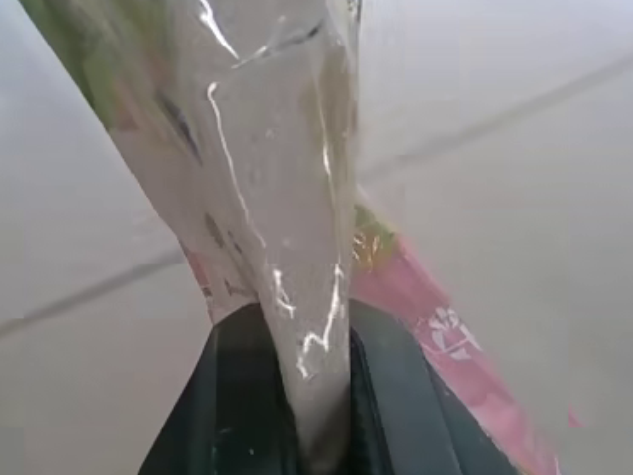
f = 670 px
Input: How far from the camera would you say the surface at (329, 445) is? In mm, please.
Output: I'd estimate 68 millimetres.
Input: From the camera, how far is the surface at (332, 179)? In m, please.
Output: Maybe 0.074 metres.
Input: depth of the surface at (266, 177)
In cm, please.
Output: Roughly 7.1 centimetres from the viewpoint.
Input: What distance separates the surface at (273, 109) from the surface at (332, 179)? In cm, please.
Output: 1.0 centimetres or so.
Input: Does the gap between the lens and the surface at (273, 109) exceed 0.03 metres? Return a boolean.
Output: true
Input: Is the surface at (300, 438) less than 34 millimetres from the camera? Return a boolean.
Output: false
